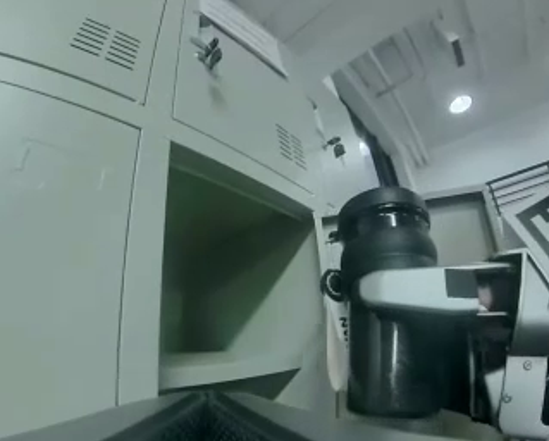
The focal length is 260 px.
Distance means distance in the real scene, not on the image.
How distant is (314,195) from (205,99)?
22.5 centimetres

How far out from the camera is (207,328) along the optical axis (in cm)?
53.2

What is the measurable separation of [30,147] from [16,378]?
15.6 centimetres

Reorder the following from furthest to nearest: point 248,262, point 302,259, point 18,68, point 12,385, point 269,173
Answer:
point 248,262
point 302,259
point 269,173
point 18,68
point 12,385

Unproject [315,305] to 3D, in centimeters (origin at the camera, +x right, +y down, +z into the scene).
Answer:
(6.6, 12.7, 38.8)

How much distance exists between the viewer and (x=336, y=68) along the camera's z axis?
5.897ft

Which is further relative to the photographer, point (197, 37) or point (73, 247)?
point (197, 37)

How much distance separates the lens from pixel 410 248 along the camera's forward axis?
193 millimetres

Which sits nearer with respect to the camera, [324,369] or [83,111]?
[83,111]

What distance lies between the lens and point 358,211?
0.750ft

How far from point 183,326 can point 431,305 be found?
58.1 centimetres

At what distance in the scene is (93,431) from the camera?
1.95 inches

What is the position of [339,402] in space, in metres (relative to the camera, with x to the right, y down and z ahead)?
(0.103, 0.245, 0.314)

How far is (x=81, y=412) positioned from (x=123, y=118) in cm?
23.6

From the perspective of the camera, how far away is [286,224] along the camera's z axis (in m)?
0.468

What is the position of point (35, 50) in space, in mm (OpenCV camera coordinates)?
(-194, -164, 153)

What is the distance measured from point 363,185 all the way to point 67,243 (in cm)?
69.3

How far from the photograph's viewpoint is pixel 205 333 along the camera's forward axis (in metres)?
0.529

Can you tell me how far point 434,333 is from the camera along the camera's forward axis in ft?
0.561

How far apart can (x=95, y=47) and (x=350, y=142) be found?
663 millimetres

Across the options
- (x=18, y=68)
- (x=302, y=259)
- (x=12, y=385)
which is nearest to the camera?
(x=12, y=385)

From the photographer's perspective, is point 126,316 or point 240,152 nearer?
point 126,316

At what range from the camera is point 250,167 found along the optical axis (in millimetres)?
324
